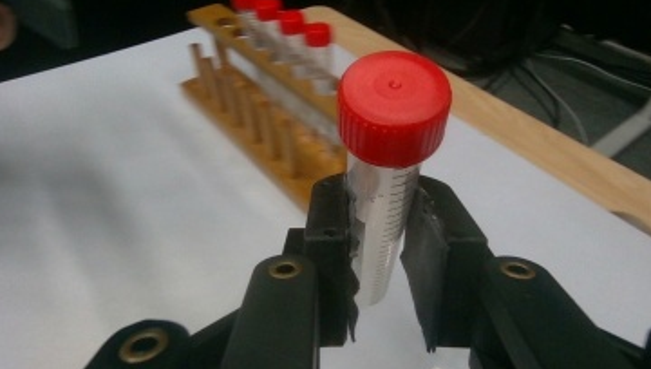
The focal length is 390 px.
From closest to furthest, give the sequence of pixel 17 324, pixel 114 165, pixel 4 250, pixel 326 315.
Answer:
1. pixel 326 315
2. pixel 17 324
3. pixel 4 250
4. pixel 114 165

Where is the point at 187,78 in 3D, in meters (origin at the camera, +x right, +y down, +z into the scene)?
(-0.163, -0.125, 0.472)

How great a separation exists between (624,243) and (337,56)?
0.370 meters

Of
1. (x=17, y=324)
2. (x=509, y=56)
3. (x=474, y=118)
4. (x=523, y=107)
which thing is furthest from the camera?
(x=509, y=56)

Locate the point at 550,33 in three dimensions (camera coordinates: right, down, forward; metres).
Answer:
(0.968, -0.650, 1.651)

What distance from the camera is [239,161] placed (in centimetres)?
37.2

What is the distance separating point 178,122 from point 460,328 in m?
0.392

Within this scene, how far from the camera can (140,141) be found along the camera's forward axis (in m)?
0.393

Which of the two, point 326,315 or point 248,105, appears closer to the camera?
point 326,315

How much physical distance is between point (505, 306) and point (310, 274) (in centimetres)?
3.2

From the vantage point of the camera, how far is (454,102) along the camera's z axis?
474 mm

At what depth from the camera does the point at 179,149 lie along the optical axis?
385 mm

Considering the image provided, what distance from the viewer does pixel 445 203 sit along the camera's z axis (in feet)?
0.274

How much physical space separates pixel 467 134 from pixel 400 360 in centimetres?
24.4

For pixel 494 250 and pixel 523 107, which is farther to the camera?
pixel 523 107

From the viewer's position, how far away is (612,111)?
1461mm

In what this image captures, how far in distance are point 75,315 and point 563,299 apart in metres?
0.301

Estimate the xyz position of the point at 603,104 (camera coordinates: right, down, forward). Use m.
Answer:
(1.091, -0.316, 1.498)

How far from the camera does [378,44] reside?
1.881ft

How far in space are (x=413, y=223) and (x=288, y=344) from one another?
0.048 m

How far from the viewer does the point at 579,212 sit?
0.327m

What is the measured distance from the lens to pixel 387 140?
6.2 cm

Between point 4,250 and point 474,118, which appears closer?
point 4,250
